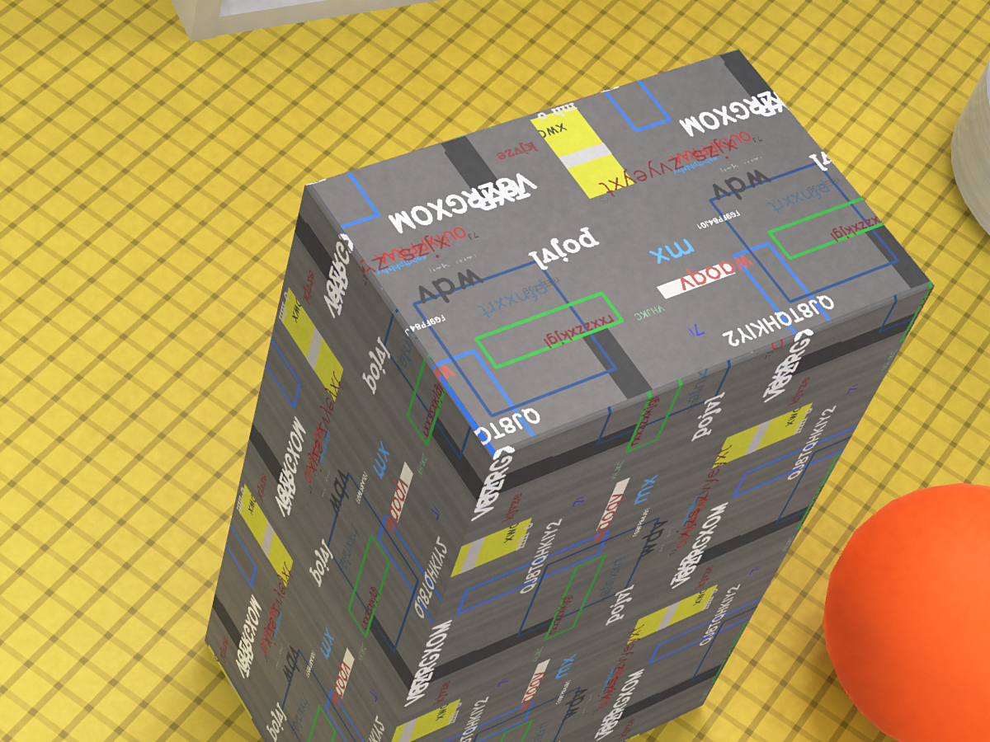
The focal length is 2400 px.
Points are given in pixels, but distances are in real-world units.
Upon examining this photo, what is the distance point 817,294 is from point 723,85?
5.0 centimetres

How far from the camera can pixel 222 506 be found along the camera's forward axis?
548mm

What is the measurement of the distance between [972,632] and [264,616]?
149mm

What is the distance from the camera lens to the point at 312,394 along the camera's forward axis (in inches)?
17.09

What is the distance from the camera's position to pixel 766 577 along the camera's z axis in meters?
0.498

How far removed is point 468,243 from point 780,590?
19.0cm

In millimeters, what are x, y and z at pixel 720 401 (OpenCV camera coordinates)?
(39, 5, 413)

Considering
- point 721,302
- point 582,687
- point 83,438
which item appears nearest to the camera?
point 721,302

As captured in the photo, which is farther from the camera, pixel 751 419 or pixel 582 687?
pixel 582 687

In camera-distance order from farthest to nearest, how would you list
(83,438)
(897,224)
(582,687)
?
(897,224)
(83,438)
(582,687)

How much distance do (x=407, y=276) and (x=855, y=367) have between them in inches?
3.47

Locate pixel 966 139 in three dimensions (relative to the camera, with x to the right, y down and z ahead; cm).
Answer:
(12.8, -6.3, 65.3)

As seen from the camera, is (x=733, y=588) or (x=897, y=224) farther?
(x=897, y=224)

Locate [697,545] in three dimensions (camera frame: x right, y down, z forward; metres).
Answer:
(0.039, 0.034, 0.461)

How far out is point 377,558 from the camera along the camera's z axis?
0.432 meters

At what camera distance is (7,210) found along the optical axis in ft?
1.929

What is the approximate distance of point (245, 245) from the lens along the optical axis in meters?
0.597

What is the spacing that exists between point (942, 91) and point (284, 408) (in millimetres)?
304

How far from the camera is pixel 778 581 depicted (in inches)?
22.38

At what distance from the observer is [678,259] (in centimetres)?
41.6

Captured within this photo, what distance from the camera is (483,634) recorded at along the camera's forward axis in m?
0.437

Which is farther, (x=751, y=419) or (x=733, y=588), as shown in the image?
(x=733, y=588)

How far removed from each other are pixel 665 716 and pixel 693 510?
10.0 centimetres
